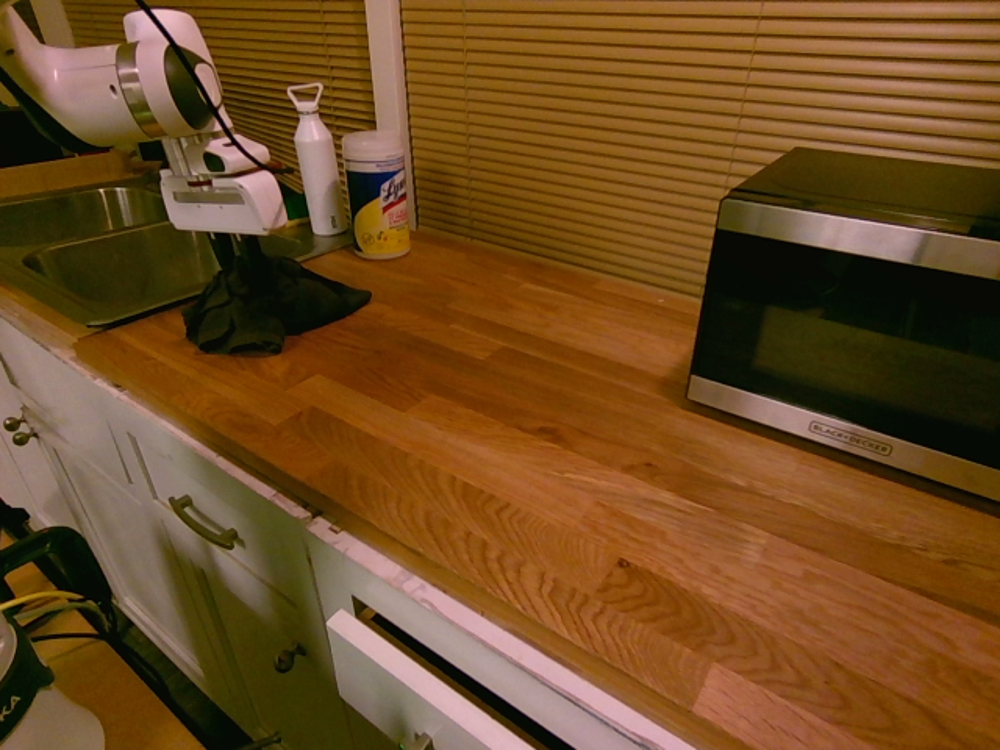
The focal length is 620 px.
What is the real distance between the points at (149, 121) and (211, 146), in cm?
9.6
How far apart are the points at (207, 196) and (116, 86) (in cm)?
18.4
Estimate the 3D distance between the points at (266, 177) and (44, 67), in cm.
22.9
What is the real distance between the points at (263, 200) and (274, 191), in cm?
2.2
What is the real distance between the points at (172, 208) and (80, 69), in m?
0.24
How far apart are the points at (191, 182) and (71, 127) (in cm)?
15.3
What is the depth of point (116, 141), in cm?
66.5
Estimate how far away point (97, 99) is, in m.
0.62
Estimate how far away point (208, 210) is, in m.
0.80
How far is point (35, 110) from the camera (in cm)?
61.4
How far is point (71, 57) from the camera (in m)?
0.62
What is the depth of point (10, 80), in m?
0.58
